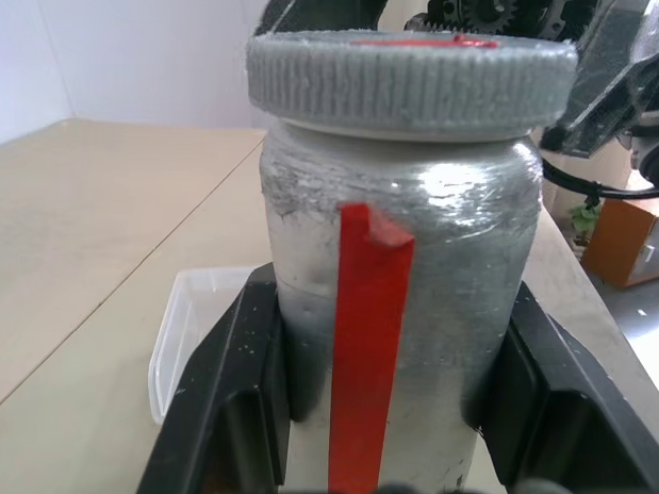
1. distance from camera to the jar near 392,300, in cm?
Approx. 5.7 cm
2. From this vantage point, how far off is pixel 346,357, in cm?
Approx. 6.1 cm
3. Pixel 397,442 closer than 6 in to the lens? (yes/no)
Yes
